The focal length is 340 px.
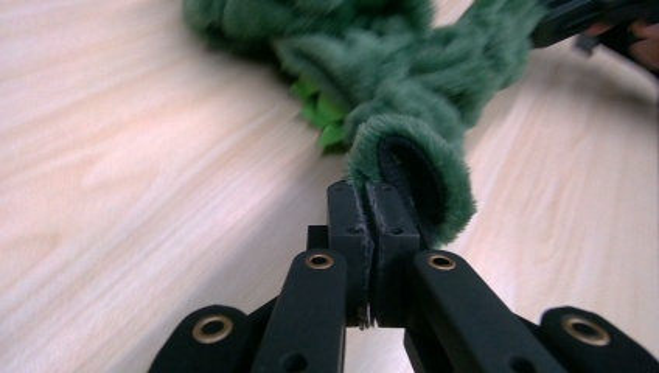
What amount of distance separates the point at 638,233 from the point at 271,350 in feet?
0.84

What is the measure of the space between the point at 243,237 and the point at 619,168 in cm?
27.0

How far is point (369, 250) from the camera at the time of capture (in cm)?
8.1

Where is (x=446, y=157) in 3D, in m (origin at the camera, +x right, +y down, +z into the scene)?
(0.037, -0.009, 0.107)

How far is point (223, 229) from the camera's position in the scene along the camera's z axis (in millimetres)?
141

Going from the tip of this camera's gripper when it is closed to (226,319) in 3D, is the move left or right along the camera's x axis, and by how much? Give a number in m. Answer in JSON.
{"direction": "left", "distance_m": 0.028}

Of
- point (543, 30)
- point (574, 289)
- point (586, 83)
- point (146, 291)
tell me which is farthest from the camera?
point (586, 83)

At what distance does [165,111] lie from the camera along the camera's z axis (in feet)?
0.55

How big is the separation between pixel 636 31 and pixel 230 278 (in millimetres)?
295

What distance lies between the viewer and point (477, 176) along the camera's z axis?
0.20m

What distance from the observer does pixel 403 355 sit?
13.1cm

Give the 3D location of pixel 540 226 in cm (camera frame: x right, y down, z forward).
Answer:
(11.9, 2.2, 19.0)

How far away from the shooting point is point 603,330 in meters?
0.06

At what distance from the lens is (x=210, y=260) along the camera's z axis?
132 millimetres

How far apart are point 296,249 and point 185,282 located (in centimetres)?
4.5

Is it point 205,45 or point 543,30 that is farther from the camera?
point 543,30

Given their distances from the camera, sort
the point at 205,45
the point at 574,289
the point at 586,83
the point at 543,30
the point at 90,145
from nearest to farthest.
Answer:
the point at 90,145 < the point at 574,289 < the point at 205,45 < the point at 543,30 < the point at 586,83

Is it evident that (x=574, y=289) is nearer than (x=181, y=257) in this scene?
No

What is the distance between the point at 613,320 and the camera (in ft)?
0.55

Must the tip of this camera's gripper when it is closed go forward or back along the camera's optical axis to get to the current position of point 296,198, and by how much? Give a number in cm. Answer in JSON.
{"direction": "forward", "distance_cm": 4.5}

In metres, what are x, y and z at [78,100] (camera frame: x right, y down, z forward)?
(-0.118, -0.041, 0.157)

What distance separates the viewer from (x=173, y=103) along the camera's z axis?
170 millimetres

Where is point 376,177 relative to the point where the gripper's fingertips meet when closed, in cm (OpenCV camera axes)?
(0.7, -1.1, 0.7)

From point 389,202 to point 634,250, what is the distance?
0.660 feet

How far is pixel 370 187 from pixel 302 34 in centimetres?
12.3

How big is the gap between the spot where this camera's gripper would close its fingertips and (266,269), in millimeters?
49

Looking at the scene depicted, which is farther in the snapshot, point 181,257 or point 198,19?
point 198,19
